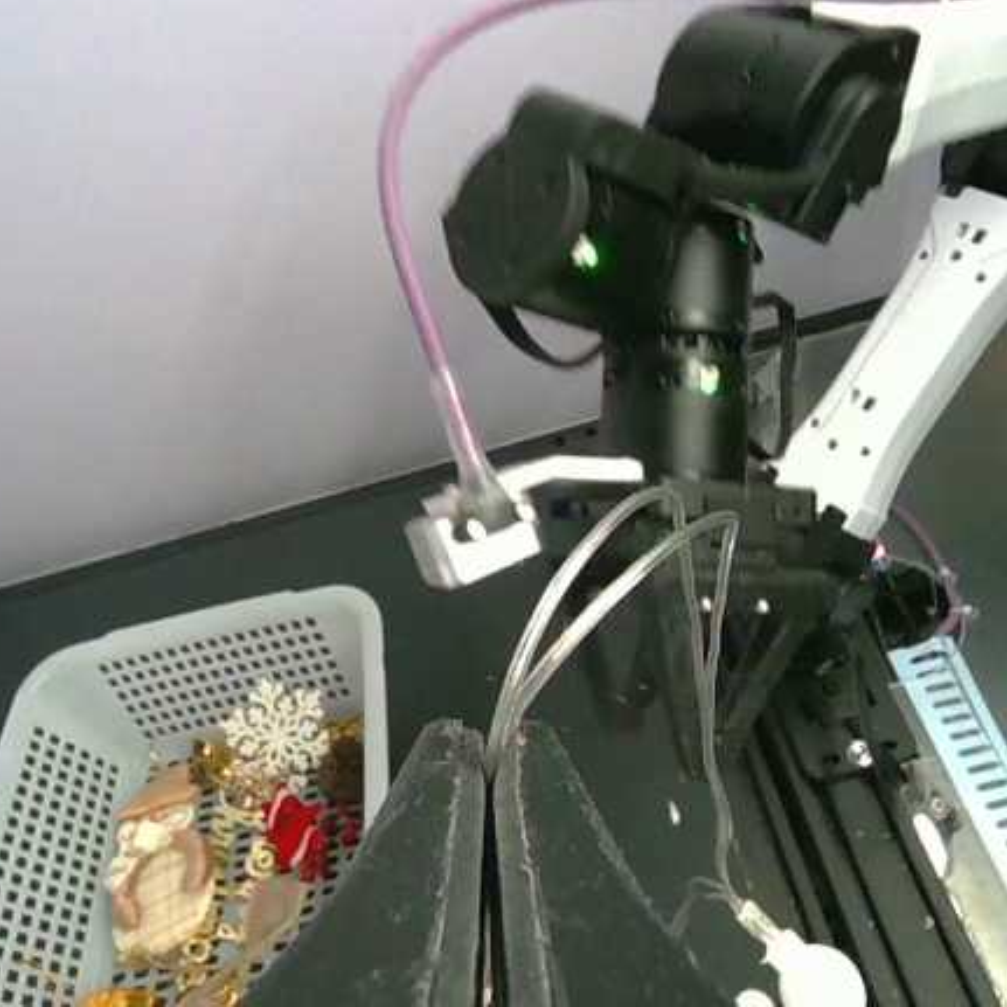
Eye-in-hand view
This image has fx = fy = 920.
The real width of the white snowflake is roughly 2.6 in.
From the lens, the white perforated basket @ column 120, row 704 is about 26.1 in away.
